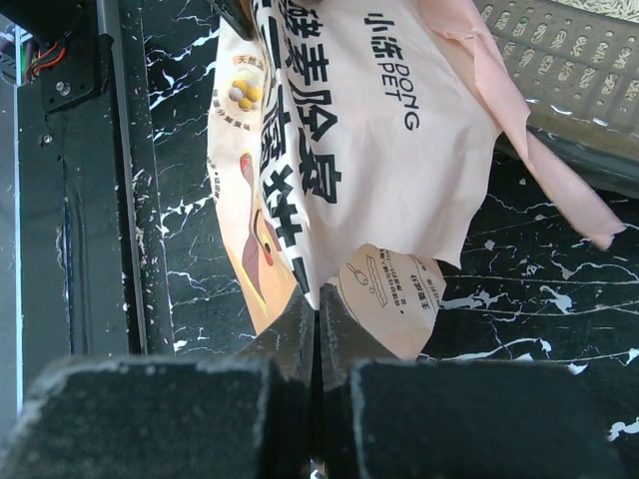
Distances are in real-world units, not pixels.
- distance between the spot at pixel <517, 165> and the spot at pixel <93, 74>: 16 in
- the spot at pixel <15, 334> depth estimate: 15 in
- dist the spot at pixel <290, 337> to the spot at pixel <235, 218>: 6 in
